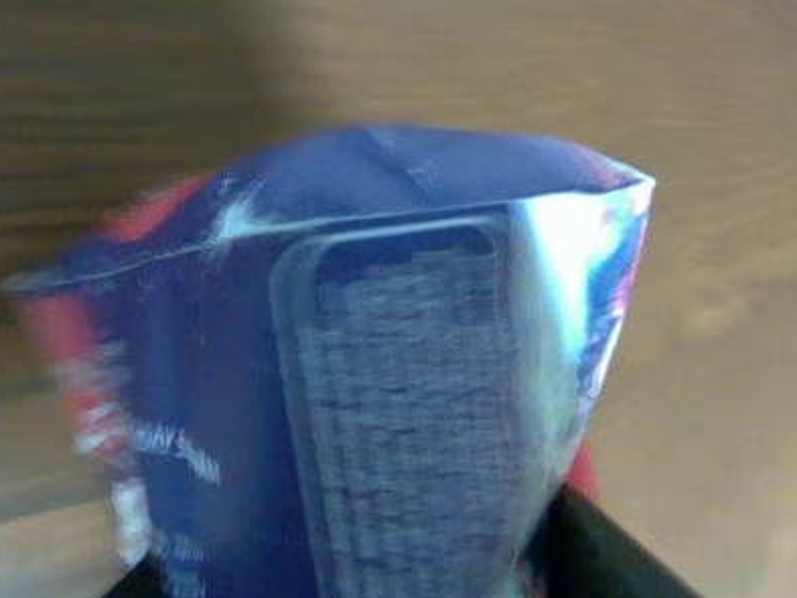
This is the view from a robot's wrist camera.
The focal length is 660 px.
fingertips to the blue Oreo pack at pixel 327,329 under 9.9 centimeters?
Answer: yes
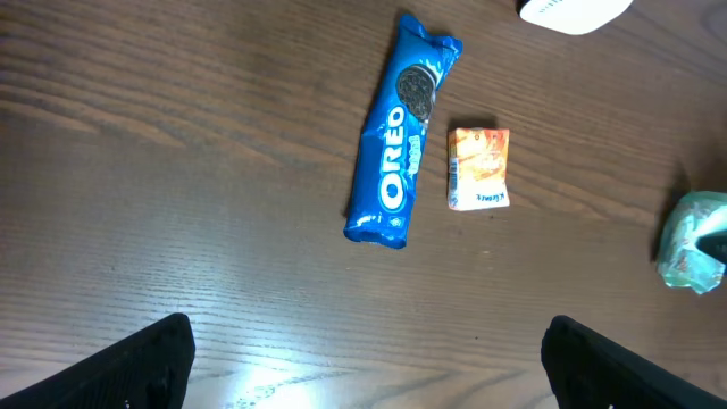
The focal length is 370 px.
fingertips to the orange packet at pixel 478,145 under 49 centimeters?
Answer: yes
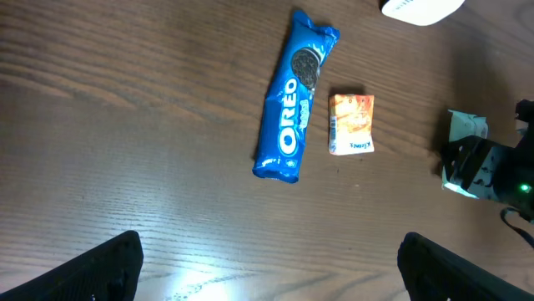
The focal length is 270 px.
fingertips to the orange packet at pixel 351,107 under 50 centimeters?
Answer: yes
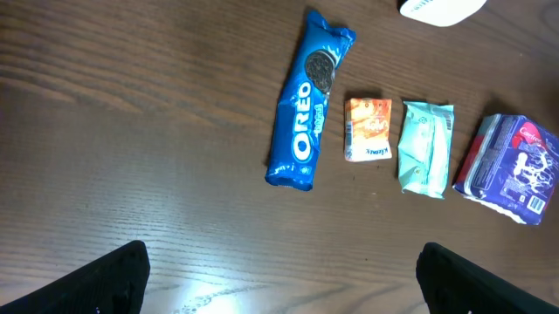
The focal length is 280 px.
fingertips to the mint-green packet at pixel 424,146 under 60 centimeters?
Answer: yes
